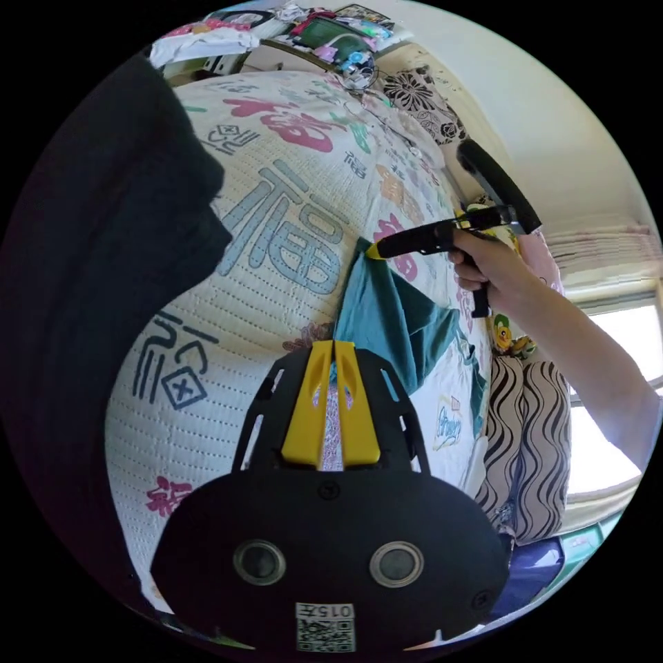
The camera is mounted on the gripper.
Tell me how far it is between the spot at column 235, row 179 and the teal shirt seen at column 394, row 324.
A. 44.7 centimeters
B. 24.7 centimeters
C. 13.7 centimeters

B.

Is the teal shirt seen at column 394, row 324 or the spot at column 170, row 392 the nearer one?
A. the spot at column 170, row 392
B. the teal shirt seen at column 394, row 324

A.

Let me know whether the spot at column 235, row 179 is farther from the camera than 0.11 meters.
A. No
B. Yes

B.

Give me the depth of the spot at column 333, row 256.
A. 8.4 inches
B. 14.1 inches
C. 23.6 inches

A.

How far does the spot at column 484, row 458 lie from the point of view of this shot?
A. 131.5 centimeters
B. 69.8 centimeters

B.

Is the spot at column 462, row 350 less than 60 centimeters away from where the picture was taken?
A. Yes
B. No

A.

